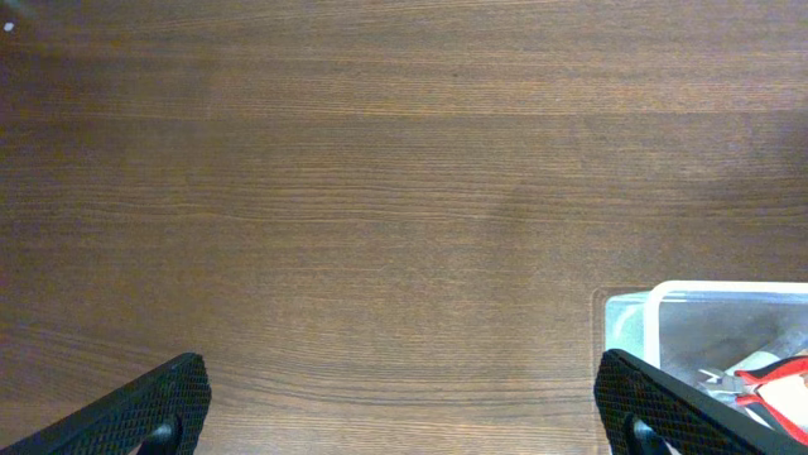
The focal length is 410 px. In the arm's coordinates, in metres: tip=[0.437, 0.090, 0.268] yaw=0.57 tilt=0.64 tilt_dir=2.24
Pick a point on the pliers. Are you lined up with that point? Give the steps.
Pliers: at (748, 383)
Where the gripper would land if lowered vertically: (427, 322)
Error right in the image ≈ 0.260 m
Error up in the image ≈ -0.047 m
Image right, in the arm's axes = (cos(yaw), sin(yaw)) = (cos(0.57), sin(0.57)) = (0.842, 0.540)
Image up, in the arm's axes = (-sin(yaw), cos(yaw)) = (-0.540, 0.842)
Move = error right × image right + error up × image up = 0.260 × (0.842, 0.540) + (-0.047) × (-0.540, 0.842) = (0.244, 0.101) m
Target = tip + move = (0.437, 0.090) + (0.244, 0.101) = (0.681, 0.191) m
Distance to move = √(0.244² + 0.101²) = 0.264 m
Lined up (within 0.02 m)? 0.264 ≥ 0.02, so no
